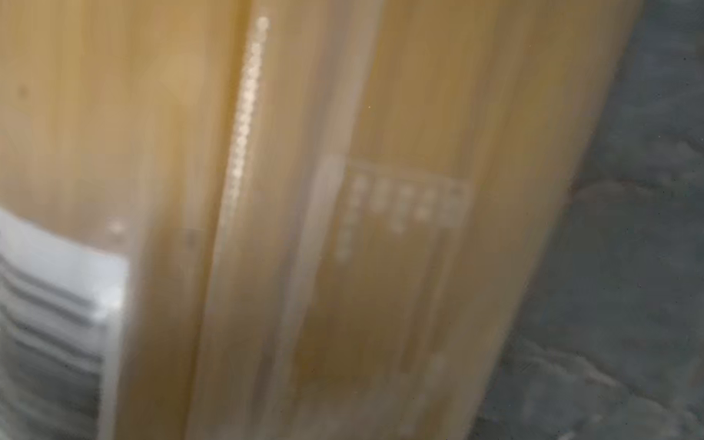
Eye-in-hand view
Question: What distance is there between the yellow spaghetti pack at <242, 235> and pixel <254, 346>?
(A) 1.1 inches
(B) 0.5 inches
Answer: (B)

Question: In this picture, how far from the camera is pixel <703, 288>?
(A) 1.9 inches
(B) 3.7 inches
(C) 1.0 inches
(D) 7.1 inches
Answer: (B)

Question: For this image, determine the depth of pixel <670, 169>.
(A) 6.0 inches
(B) 3.5 inches
Answer: (B)

Question: In this image, which is closer: pixel <96, 25> or pixel <611, 95>?
(A) pixel <611, 95>
(B) pixel <96, 25>
Answer: (B)

Question: Give me the depth of pixel <89, 52>.
(A) 11.8 inches
(B) 2.1 inches
(C) 3.7 inches
(D) 6.6 inches
Answer: (B)

